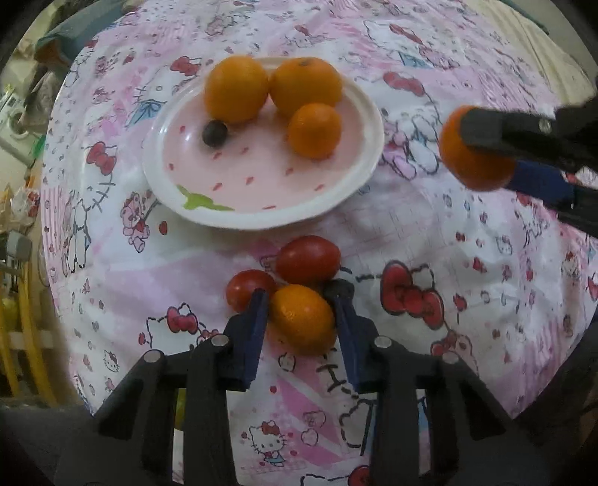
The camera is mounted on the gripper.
does pixel (358, 397) sit further than 0.2 metres away from the lens no
What's the z-distance of pixel (251, 156) from the camera? about 0.178 metres
What's the range from the camera to pixel (125, 186)? about 0.160 metres
